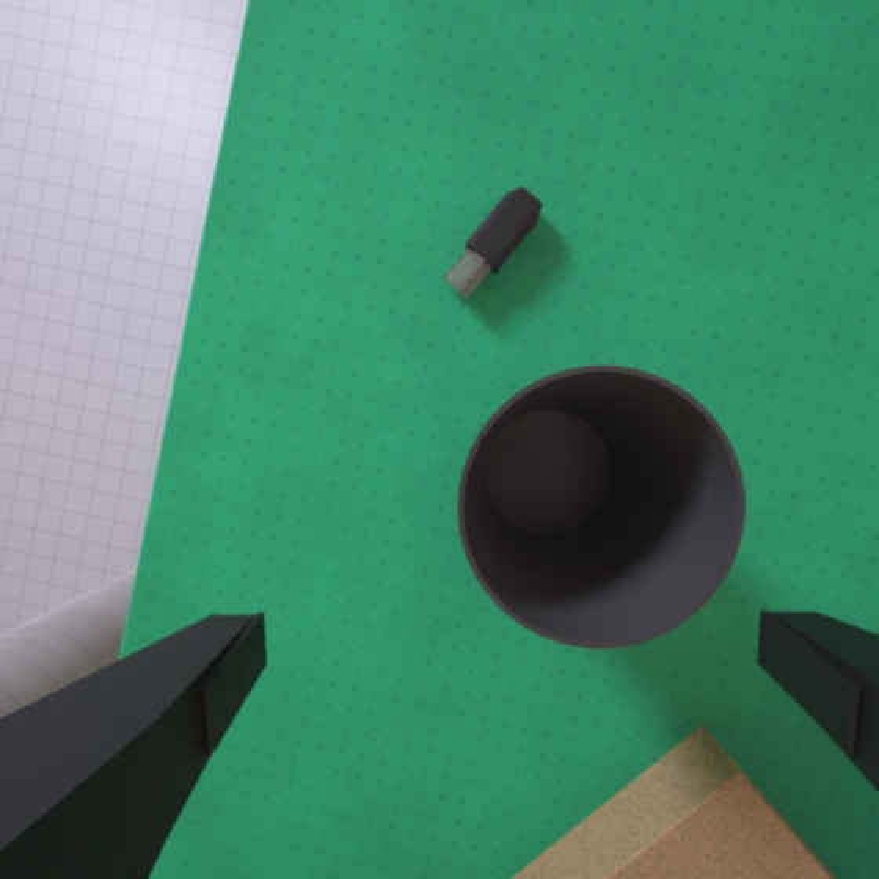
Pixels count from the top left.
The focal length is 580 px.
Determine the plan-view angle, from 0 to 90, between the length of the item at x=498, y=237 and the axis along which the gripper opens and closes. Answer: 49°
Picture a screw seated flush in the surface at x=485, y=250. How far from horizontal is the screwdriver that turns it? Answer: 88°
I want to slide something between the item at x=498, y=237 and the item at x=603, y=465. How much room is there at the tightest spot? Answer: 4.9 cm
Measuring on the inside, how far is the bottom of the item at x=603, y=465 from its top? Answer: 8.6 cm
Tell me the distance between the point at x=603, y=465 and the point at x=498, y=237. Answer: 9.9 cm
